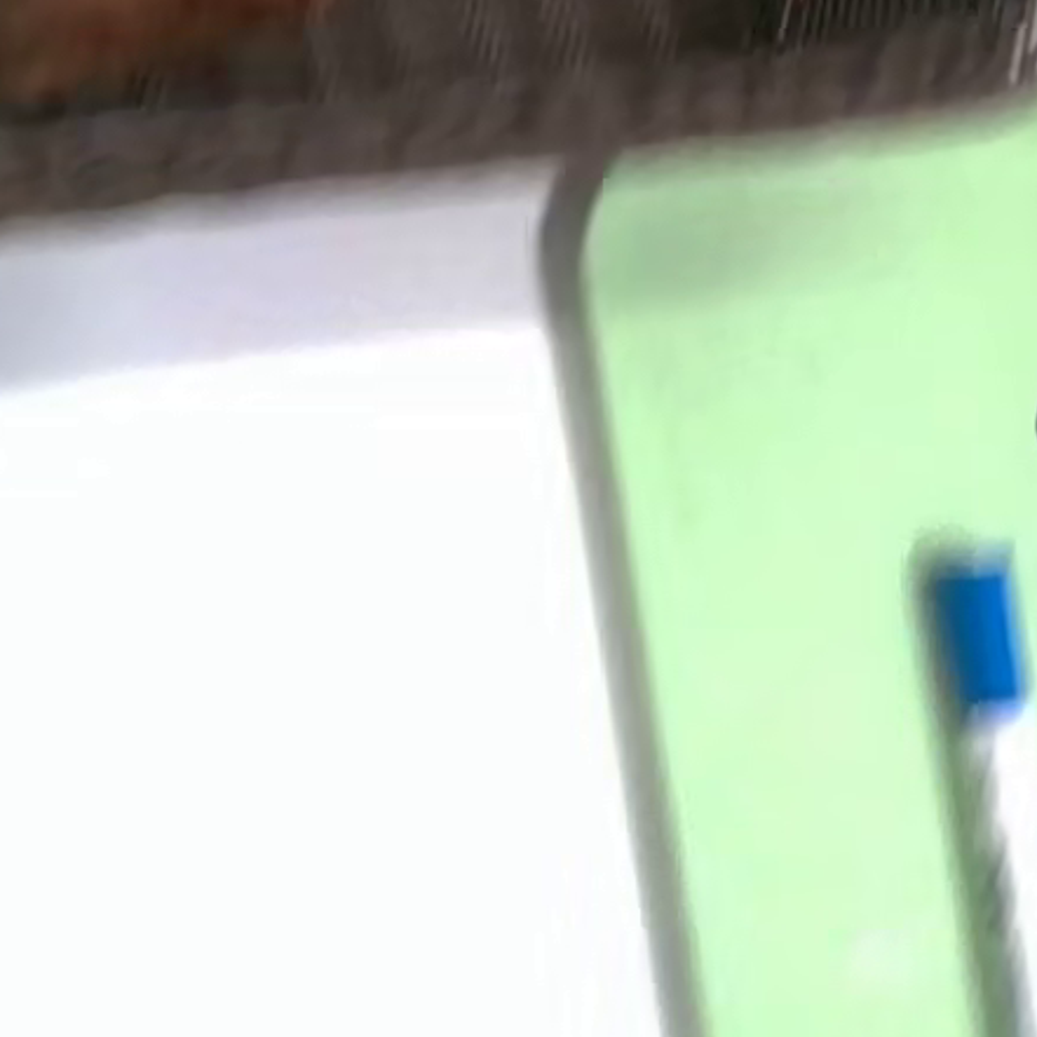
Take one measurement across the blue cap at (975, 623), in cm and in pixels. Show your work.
True span ~ 3.7 cm
Edge pixels: (965, 555), (990, 712)
Span in the image = sqrt((990 - 965)**2 + (712 - 555)**2) = 159 px
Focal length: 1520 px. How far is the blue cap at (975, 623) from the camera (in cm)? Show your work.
Distance = focal length * true span / span in the image = 1520 * 3.7 / 159 = 35.4 cm
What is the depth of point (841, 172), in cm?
39.1
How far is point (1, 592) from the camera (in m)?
0.36
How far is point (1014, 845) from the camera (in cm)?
34.8
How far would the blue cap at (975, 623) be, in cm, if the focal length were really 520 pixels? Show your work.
Distance = focal length * true span / span in the image = 520 * 3.7 / 159 = 12.1 cm
